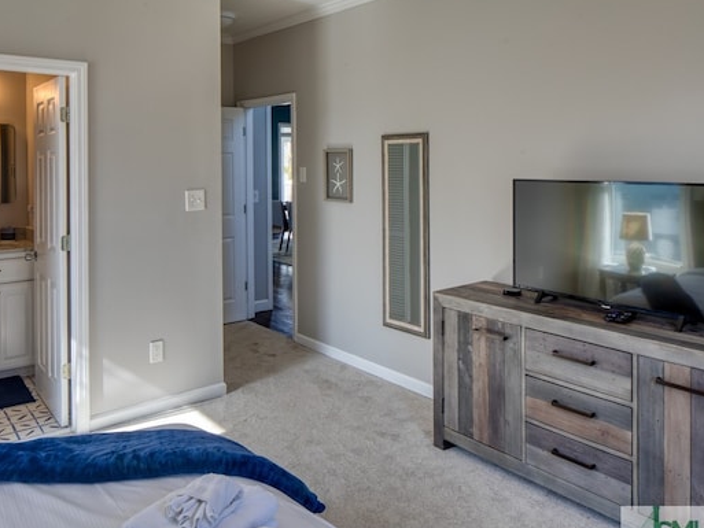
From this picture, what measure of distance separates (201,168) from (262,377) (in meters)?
1.57

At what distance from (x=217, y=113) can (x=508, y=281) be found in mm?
2053

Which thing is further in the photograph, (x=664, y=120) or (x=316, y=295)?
(x=316, y=295)

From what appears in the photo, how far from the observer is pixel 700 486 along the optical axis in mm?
2300

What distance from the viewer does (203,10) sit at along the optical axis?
375cm

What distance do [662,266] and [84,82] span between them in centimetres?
297

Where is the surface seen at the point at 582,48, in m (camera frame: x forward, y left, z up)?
(3.14, -1.14, 1.07)

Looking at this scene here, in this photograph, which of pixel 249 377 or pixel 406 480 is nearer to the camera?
pixel 406 480

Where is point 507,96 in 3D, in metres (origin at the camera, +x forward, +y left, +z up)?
(3.50, -0.86, 0.93)

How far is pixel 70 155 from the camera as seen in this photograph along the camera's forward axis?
3.31 meters

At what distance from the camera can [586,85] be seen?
3137mm

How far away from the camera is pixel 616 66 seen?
9.88 ft

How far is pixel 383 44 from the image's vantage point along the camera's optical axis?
13.9 ft

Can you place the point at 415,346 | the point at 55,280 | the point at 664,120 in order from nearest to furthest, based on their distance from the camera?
the point at 664,120 < the point at 55,280 < the point at 415,346

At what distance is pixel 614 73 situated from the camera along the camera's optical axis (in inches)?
119

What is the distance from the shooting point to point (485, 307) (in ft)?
9.80

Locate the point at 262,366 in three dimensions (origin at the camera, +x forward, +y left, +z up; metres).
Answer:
(4.65, 0.68, -0.78)

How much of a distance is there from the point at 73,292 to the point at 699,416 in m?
3.03

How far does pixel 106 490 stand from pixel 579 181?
2293mm

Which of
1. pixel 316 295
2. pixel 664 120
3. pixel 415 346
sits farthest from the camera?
pixel 316 295

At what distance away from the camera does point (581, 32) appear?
3.14 m

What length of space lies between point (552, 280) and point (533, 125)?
0.92 meters
